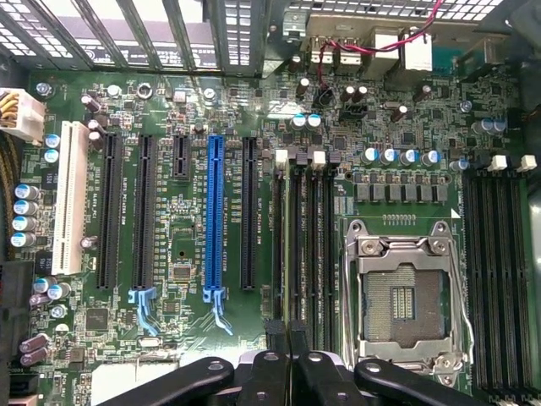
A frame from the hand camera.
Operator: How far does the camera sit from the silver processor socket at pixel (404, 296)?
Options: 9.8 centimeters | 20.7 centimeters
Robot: 20.7 centimeters
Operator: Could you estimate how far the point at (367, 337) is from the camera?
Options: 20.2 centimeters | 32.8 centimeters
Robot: 20.2 centimeters
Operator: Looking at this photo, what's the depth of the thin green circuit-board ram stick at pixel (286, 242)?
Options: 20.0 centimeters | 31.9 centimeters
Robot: 20.0 centimeters
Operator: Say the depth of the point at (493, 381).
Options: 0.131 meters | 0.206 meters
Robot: 0.206 meters
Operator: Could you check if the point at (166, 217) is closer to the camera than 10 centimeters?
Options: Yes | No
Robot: No
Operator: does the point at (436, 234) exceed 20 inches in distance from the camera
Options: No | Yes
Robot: No
